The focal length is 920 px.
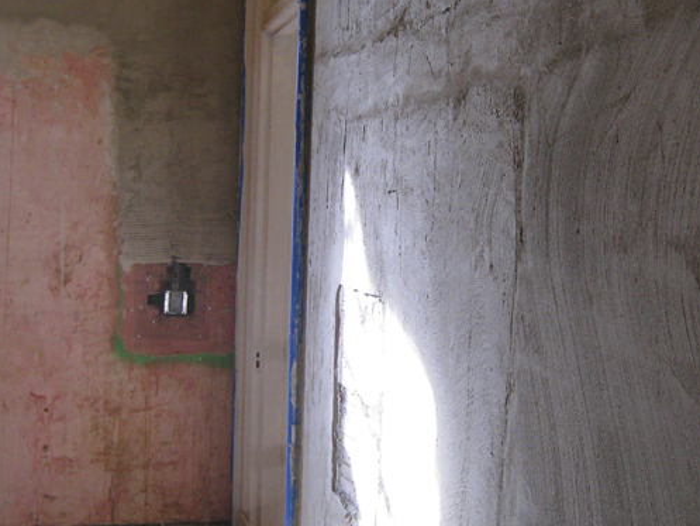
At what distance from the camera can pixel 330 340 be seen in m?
2.55

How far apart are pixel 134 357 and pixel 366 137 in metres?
2.12

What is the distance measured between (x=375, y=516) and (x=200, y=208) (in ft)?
7.06

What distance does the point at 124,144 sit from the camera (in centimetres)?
391

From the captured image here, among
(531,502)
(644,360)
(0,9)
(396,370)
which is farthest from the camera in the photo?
(0,9)

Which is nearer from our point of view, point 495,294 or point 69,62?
point 495,294

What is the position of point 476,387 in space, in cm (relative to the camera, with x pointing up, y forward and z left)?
(-21, 157, -21)

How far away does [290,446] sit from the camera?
9.42ft

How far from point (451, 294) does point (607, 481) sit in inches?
22.6

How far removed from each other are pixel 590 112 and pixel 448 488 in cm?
78

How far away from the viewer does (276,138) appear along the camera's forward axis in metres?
3.63

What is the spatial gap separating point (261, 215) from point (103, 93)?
2.86 feet

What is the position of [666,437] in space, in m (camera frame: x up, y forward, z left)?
(-0.20, 1.04, -0.36)

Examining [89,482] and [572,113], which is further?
[89,482]

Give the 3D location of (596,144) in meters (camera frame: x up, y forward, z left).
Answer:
(0.16, 1.20, -0.32)

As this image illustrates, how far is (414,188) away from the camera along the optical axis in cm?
189

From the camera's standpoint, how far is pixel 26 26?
12.5ft

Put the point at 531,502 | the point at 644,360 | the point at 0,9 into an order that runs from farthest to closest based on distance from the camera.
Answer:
the point at 0,9 > the point at 531,502 > the point at 644,360

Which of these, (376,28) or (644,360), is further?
(376,28)

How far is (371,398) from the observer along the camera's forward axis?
2174 mm

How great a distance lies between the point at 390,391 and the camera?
2027mm

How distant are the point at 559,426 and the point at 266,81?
2669 millimetres

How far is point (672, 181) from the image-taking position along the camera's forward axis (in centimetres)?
103
